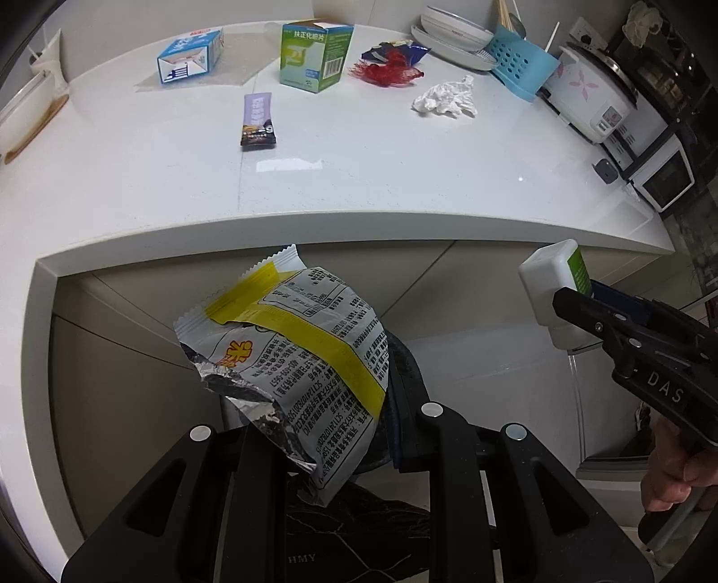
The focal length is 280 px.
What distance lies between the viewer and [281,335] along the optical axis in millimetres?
83

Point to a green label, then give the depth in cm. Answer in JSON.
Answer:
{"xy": [578, 271], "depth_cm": 13.2}

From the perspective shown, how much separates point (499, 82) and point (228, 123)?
21.56 inches

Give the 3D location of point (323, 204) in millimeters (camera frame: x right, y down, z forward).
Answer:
(-21, -58, 171)

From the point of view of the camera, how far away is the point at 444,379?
101.6 centimetres

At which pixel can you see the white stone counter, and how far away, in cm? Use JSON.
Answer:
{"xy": [403, 179], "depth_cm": 19.5}

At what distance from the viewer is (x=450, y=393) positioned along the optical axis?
100.1cm

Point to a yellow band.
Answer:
(327, 349)

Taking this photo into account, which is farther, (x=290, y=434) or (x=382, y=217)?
(x=382, y=217)

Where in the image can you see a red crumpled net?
[390,72]

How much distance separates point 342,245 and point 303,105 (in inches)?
5.57

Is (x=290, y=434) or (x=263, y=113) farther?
(x=263, y=113)

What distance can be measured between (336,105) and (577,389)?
5.711 ft

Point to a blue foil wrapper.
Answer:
(396, 49)

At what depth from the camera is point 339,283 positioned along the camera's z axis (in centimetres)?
11.6

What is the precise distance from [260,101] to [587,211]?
0.418m

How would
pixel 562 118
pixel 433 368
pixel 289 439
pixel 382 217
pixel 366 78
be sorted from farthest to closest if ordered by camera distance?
pixel 433 368, pixel 562 118, pixel 366 78, pixel 382 217, pixel 289 439

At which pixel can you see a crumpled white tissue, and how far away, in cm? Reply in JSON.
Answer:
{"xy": [446, 96], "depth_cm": 23.7}

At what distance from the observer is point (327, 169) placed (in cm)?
18.3

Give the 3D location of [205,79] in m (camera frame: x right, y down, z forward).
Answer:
(-0.172, -0.246, 0.207)

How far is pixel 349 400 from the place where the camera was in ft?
0.252

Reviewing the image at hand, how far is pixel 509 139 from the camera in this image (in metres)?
0.273

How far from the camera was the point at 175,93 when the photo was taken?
7.63 inches
